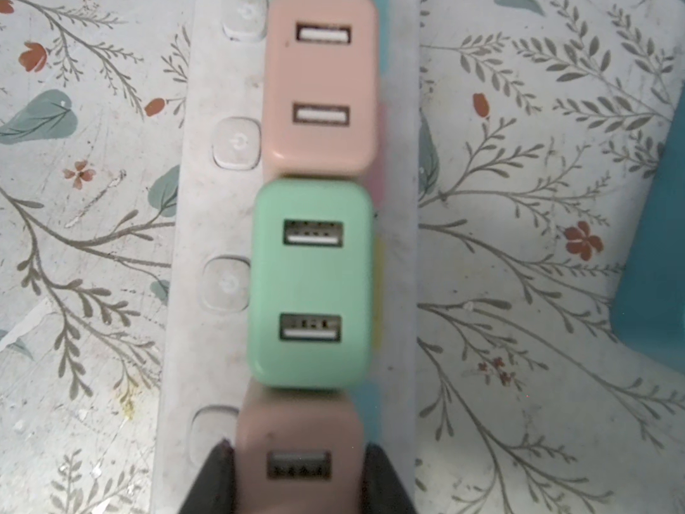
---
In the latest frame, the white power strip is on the left.
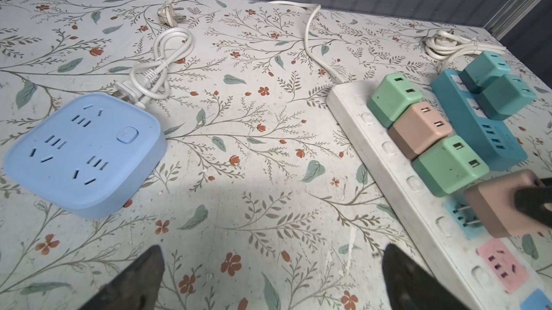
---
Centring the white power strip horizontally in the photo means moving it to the left.
